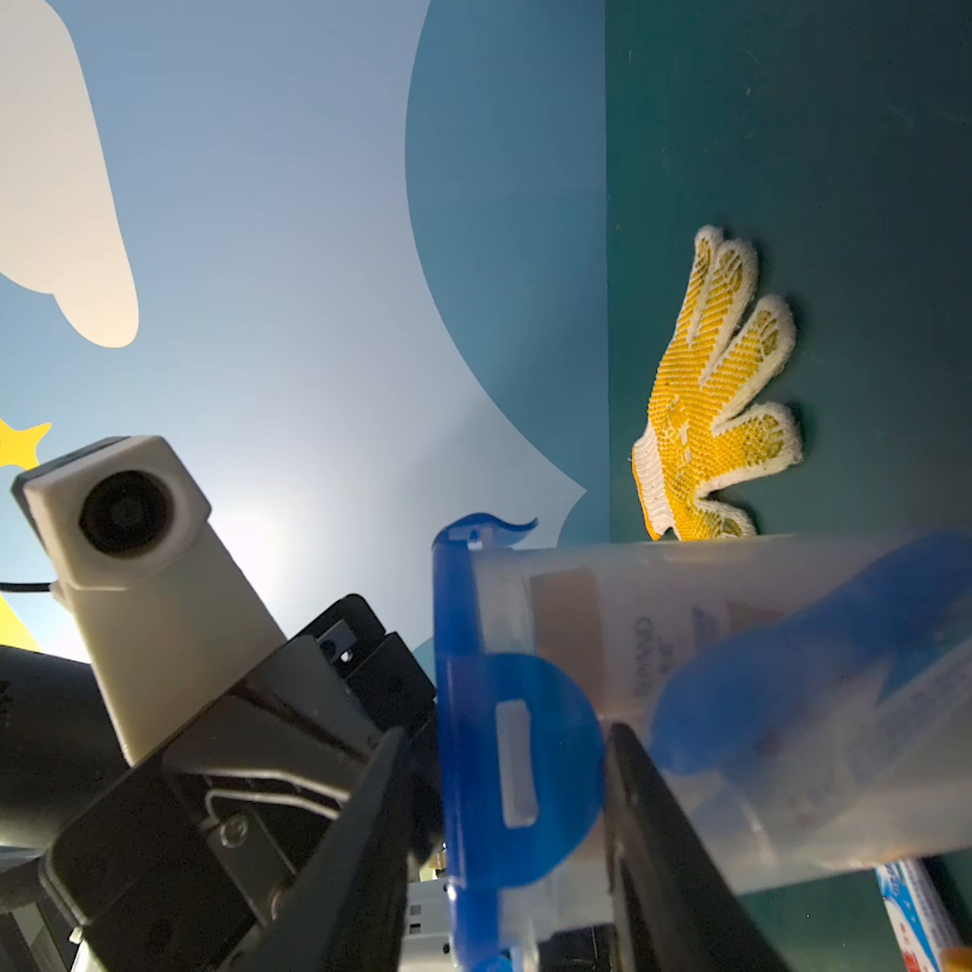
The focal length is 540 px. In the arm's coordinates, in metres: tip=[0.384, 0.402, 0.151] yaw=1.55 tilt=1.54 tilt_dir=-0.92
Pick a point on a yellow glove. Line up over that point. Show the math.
Yellow glove: at (711, 443)
Where the gripper would land: (496, 766)
Error right in the picture ≈ -0.137 m (as if seen from straight overhead; perspective puts the point's pixel right of the landing spot)
Error up in the picture ≈ -0.165 m (as if seen from straight overhead; perspective puts the point's pixel above the landing spot)
Picture right, in the arm's axes = (cos(yaw), sin(yaw)) = (cos(1.55), sin(1.55)) = (0.021, 1.000)
Picture up, in the arm's axes = (-sin(yaw), cos(yaw)) = (-1.000, 0.021)
Move = error right × picture right + error up × picture up = -0.137 × (0.021, 1.000) + (-0.165) × (-1.000, 0.021) = (0.162, -0.140) m
New position = tip + move = (0.384, 0.402) + (0.162, -0.140) = (0.546, 0.262) m
Length of the move = √(0.162² + (-0.140)²) = 0.214 m
Lined up before moving (within 0.02 m)? 0.214 ≥ 0.02, so no
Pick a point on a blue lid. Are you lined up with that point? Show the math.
Blue lid: at (500, 855)
Where the gripper would land: (496, 766)
Error right in the picture ≈ 0.012 m
Error up in the picture ≈ -0.001 m
Picture right, in the arm's axes = (cos(yaw), sin(yaw)) = (cos(1.55), sin(1.55)) = (0.021, 1.000)
Picture up, in the arm's axes = (-sin(yaw), cos(yaw)) = (-1.000, 0.021)
Move = error right × picture right + error up × picture up = 0.012 × (0.021, 1.000) + (-0.001) × (-1.000, 0.021) = (0.001, 0.012) m
New position = tip + move = (0.384, 0.402) + (0.001, 0.012) = (0.385, 0.414) m
Length of the move = √(0.001² + 0.012²) = 0.012 m
Lined up (within 0.02 m)? 0.012 < 0.02, so yes
